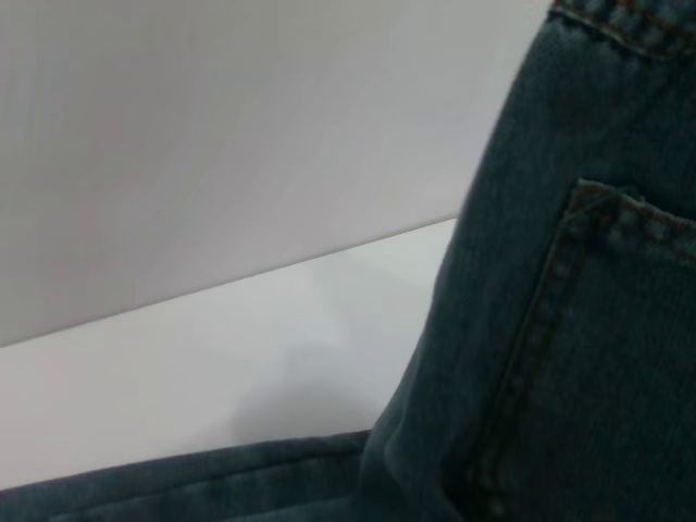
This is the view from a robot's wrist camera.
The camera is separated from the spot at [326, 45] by 36.0 cm.
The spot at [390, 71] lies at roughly 41.2 cm from the camera.
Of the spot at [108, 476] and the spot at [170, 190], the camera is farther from the spot at [170, 190].
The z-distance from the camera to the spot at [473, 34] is 45.4 cm.
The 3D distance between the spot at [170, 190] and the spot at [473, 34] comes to 24.4 cm.
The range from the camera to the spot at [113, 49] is 27.5 cm.
